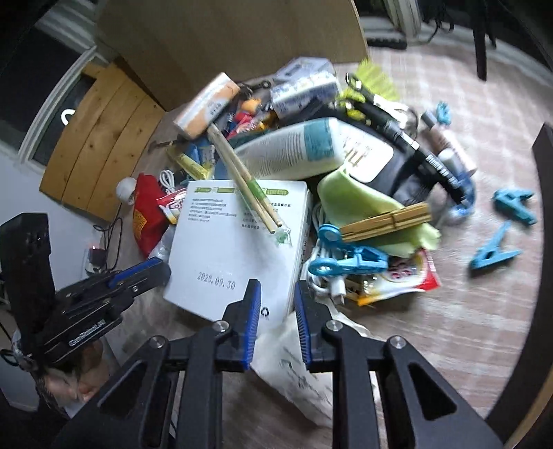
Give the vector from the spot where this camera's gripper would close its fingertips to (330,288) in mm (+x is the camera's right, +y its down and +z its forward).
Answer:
(33, 0, 0)

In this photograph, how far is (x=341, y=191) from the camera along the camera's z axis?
0.129 meters

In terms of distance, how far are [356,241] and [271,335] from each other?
84 millimetres

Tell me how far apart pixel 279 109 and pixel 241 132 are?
0.052 meters

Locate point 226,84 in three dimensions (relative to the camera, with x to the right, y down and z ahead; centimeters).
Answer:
(-7.6, -22.3, 26.2)

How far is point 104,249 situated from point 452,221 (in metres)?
0.663

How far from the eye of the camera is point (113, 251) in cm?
39.1

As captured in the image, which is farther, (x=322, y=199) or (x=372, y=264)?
(x=322, y=199)

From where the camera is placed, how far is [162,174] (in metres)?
0.303

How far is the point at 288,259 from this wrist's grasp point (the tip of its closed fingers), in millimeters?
25

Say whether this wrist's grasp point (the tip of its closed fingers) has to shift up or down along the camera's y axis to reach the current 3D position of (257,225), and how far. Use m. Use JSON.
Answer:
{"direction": "up", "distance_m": 0.040}

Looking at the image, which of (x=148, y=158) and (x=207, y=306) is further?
(x=148, y=158)

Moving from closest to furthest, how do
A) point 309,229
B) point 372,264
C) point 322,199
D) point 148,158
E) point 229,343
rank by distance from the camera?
point 229,343 < point 372,264 < point 322,199 < point 309,229 < point 148,158

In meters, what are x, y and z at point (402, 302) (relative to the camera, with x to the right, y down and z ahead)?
(0.090, 0.051, 0.127)

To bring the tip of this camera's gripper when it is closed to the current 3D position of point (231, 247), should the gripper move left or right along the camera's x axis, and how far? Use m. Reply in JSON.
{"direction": "left", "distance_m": 0.037}

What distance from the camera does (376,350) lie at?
0.065m

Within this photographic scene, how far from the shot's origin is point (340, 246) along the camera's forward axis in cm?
13.3

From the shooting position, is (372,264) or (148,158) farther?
(148,158)

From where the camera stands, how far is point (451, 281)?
112mm

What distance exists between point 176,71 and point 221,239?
0.456 metres

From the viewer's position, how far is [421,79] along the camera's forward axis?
0.537ft

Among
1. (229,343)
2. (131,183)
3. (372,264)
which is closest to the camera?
(229,343)

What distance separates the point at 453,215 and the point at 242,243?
0.557 feet

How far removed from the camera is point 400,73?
18.0 cm

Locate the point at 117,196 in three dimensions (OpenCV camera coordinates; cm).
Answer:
(-32.8, -7.1, 34.6)

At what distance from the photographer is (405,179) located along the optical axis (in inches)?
5.03

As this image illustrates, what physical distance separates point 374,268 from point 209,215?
0.138 meters
